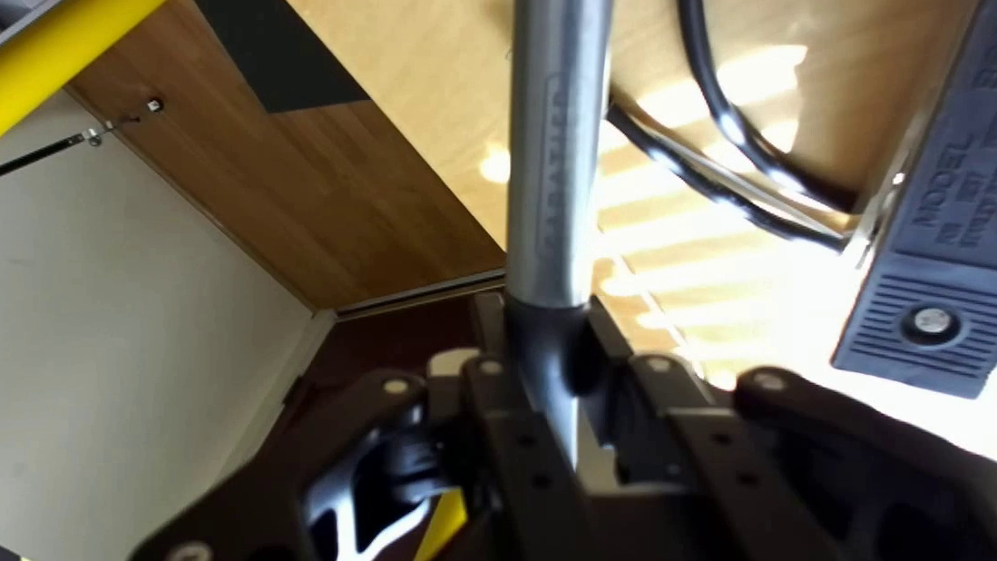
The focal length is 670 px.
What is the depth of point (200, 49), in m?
1.45
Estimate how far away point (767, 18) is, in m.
0.21
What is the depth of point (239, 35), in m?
1.37
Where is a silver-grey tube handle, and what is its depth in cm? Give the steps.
Location: (562, 134)
Endpoints: (511, 115), (603, 118)
Span in the image = √((603 - 511)² + (118 - 115)²) = 92 px
Physical span ≈ 1.9 cm
Depth = focal length · physical span / span in the image = 670 · 1.9 / 92 = 13.8 cm
